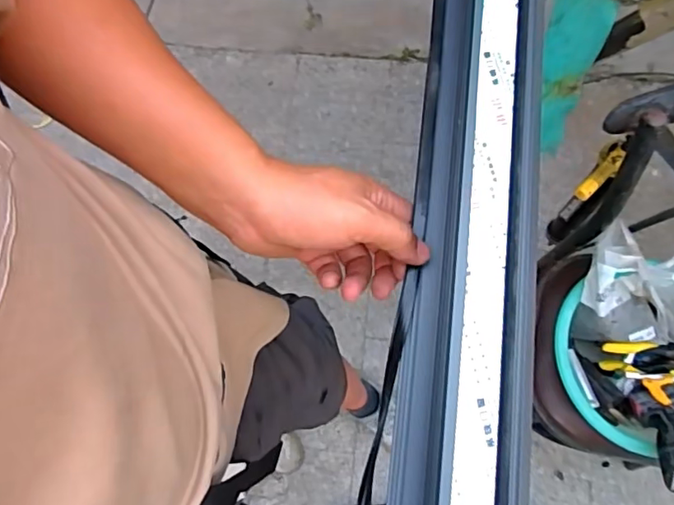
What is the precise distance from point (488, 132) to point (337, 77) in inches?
56.74

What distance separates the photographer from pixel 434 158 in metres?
0.423

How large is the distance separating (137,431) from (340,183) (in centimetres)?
19.5

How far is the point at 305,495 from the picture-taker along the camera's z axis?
1353mm

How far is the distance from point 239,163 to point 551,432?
0.901 metres

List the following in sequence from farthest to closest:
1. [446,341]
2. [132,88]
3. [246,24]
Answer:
[246,24], [446,341], [132,88]

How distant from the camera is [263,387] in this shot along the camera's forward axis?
2.055 ft

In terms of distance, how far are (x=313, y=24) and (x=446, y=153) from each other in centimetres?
149.0

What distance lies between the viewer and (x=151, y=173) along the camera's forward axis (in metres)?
0.363

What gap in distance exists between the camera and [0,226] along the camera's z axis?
0.201 metres

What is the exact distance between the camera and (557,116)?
0.774 m

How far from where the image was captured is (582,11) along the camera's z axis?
63.4cm

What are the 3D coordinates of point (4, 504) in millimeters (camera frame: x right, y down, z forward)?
(-144, 109, 235)

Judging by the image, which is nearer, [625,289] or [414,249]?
[414,249]

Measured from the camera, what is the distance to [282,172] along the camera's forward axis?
0.356 metres

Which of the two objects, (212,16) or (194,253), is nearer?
(194,253)

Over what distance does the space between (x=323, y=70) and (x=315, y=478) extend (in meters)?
1.193

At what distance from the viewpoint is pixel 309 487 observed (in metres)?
1.358

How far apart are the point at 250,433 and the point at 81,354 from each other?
41.0cm

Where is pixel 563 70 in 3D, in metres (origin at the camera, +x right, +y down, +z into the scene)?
(0.293, -0.236, 0.703)

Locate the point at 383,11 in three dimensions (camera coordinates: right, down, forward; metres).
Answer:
(0.146, -0.762, 1.714)

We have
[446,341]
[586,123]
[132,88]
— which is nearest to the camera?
[132,88]
